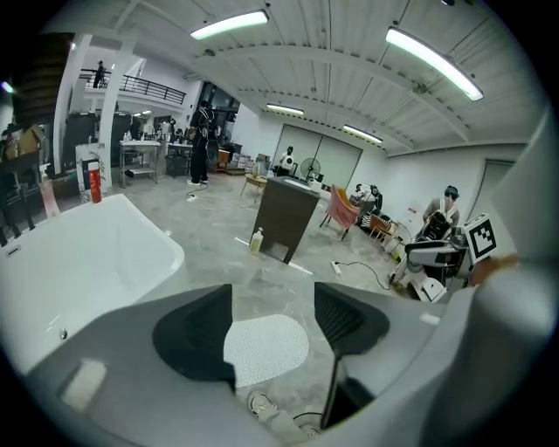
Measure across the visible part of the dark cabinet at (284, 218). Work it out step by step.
Actual size ≈ 46.3 cm
Endpoints: (259, 206), (306, 228)
Size in the image = √((306 - 259)² + (228 - 206)²) = 52 px
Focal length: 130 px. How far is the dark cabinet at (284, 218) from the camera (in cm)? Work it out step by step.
Distance = focal length · actual size / size in the image = 130 · 46.3 / 52 = 115.8 cm
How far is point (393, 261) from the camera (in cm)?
218.3
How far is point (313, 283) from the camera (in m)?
1.189
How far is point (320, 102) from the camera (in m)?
2.779
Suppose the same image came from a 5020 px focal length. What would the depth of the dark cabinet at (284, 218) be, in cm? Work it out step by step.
Distance = focal length · actual size / size in the image = 5020 · 46.3 / 52 = 4469.7 cm
